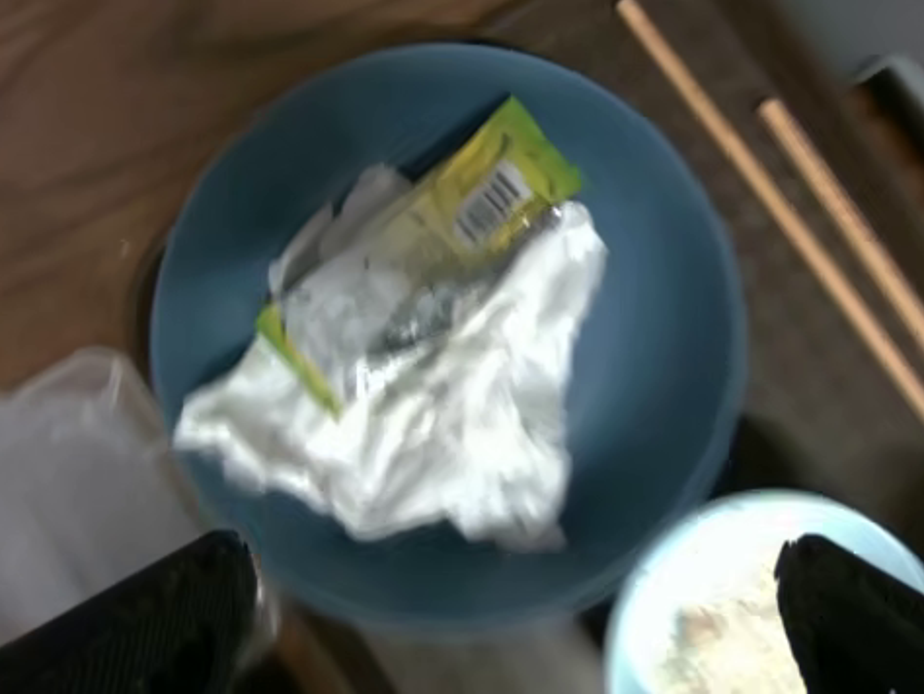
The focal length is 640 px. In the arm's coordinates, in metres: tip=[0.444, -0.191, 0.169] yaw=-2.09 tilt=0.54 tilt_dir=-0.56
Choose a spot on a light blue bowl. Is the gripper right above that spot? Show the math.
Light blue bowl: at (737, 531)
Spot straight below the gripper: (502, 463)
Error right in the picture ≈ 0.095 m
Error up in the picture ≈ -0.027 m
Picture right, in the arm's axes = (cos(yaw), sin(yaw)) = (cos(-2.09), sin(-2.09)) = (-0.496, -0.868)
Picture up, in the arm's axes = (-sin(yaw), cos(yaw)) = (0.868, -0.496)
Move = error right × picture right + error up × picture up = 0.095 × (-0.496, -0.868) + (-0.027) × (0.868, -0.496) = (-0.071, -0.069) m
New position = tip + move = (0.444, -0.191) + (-0.071, -0.069) = (0.373, -0.260) m
Length of the move = √((-0.071)² + (-0.069)²) = 0.099 m
Lined up (within 0.02 m)? 0.099 ≥ 0.02, so no
